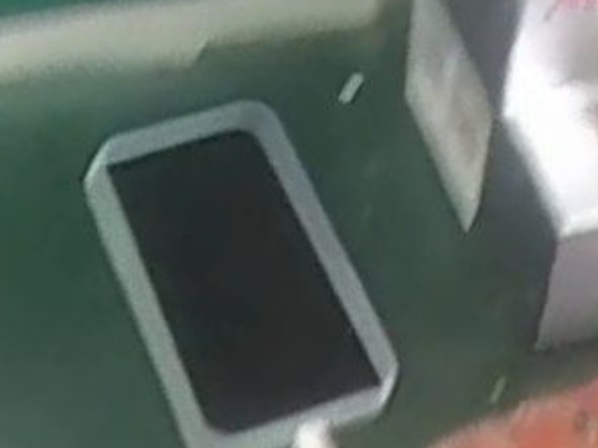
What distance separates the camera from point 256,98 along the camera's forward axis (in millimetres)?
583

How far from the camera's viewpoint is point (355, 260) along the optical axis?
0.54 m

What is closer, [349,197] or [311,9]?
[349,197]

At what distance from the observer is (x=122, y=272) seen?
0.54 m

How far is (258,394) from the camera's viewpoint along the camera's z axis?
500 mm

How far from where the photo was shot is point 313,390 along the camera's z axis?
0.50 meters

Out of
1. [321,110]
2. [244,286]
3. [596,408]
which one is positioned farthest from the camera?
[321,110]

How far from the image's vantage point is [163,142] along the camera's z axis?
57.5 cm

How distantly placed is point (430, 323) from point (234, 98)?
12.7cm

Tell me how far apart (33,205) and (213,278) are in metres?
0.08

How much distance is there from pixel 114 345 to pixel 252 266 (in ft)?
0.19

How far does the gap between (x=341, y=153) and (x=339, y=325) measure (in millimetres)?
85

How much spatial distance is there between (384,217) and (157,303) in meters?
0.09

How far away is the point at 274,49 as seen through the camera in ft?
1.98

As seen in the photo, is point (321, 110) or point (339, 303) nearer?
point (339, 303)

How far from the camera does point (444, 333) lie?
1.738 feet

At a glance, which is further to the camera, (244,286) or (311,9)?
(311,9)

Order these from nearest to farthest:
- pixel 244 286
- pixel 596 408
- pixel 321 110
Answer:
pixel 596 408 → pixel 244 286 → pixel 321 110

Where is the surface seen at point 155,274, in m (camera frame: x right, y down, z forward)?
(-0.053, 0.019, 0.534)

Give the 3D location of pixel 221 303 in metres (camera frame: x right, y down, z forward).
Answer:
(-0.028, 0.028, 0.521)

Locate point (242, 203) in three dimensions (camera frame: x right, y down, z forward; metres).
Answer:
(-0.022, -0.008, 0.551)

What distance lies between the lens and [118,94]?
1.909 ft

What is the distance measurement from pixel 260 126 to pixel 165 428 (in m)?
0.14
